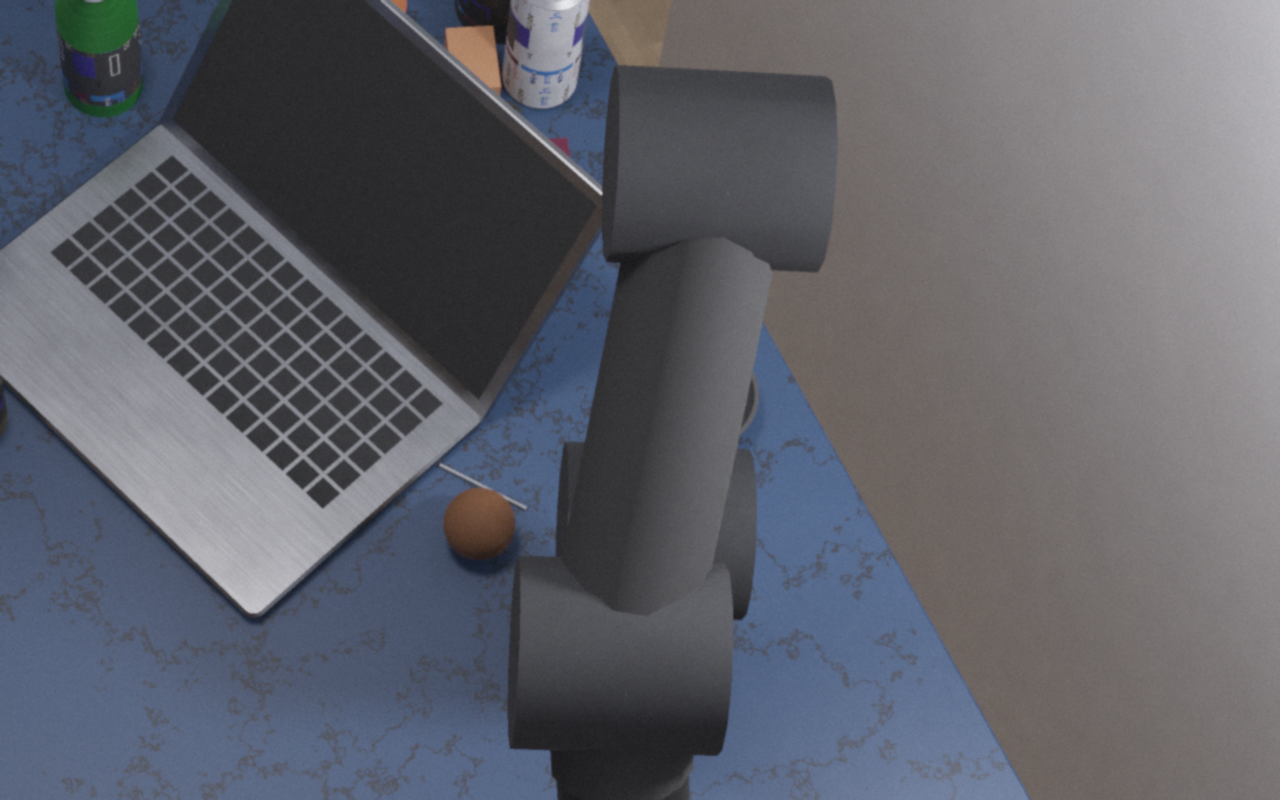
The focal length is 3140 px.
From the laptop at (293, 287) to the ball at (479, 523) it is 0.23 m.
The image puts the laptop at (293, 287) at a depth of 2.12 m.
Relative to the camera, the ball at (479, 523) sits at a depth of 2.02 m.
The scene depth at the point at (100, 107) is 2.17 m.
